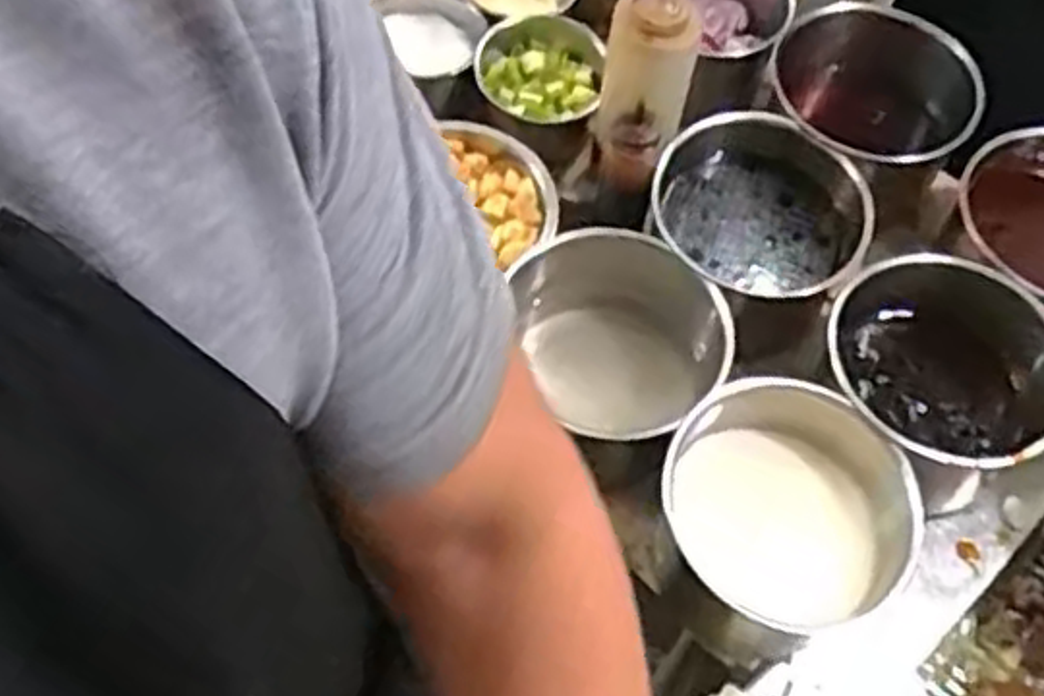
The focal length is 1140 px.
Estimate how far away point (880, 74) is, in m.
0.947
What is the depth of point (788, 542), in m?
0.743
